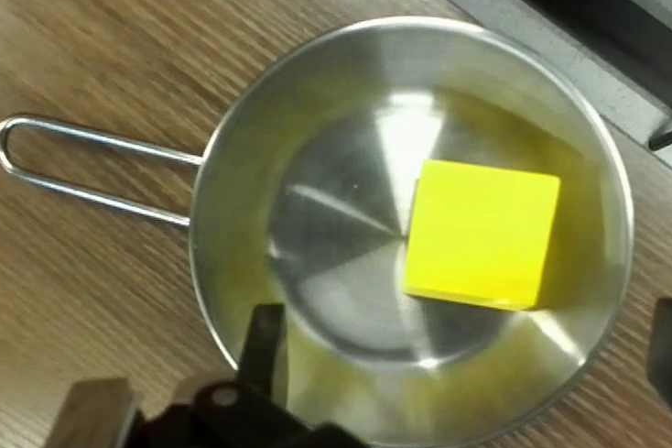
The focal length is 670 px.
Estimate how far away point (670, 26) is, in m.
0.87
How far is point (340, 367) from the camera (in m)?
0.24
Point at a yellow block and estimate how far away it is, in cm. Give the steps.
Position in the image: (482, 233)
Opposite edges: (410, 224), (548, 245)
Size in pixels = √((548 − 410)² + (245 − 224)²) = 140 px
Actual size ≈ 4.2 cm
Distance from the camera = focal length × actual size / size in pixels = 670 × 4.2 / 140 = 20.1 cm
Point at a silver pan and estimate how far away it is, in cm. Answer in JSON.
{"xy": [343, 280], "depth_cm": 23.5}
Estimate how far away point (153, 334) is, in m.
0.25
